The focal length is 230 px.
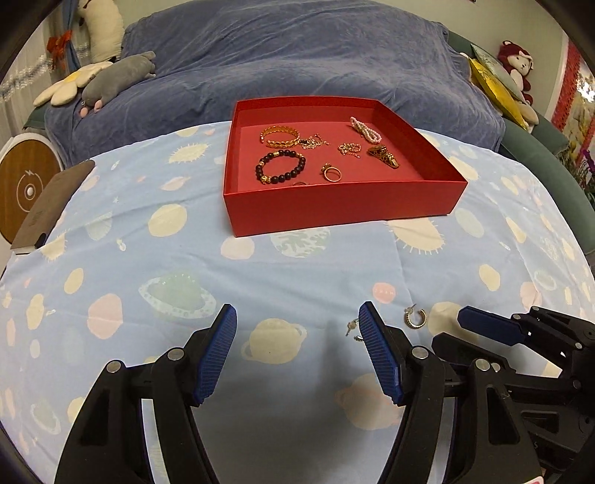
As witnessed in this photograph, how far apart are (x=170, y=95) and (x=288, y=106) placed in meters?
0.607

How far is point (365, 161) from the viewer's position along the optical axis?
28.0cm

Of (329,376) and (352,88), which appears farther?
(352,88)

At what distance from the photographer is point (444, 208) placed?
0.216 m

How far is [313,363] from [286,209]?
0.117m

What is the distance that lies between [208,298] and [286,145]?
224 mm

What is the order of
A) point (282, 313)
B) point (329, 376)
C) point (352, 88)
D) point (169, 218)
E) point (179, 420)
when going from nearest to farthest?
1. point (179, 420)
2. point (329, 376)
3. point (282, 313)
4. point (169, 218)
5. point (352, 88)

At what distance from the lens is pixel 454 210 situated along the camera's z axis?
238mm

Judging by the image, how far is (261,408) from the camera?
0.119 m

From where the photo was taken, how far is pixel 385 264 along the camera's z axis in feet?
0.614

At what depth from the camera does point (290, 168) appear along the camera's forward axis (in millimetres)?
263

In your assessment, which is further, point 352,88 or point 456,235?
point 352,88

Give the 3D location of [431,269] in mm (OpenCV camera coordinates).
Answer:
(121, 17, 186)

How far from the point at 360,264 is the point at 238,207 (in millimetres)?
109

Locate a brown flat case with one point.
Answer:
(52, 208)

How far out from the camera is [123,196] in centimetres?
22.8

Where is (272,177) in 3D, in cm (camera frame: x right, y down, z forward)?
(-2.8, -7.9, 24.0)

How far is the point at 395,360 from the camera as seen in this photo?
7.2 cm

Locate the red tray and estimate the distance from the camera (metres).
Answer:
(334, 208), 0.191 metres

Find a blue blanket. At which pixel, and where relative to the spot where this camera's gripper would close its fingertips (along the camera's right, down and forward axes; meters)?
(298, 67), offset (-0.003, -0.703, 0.519)
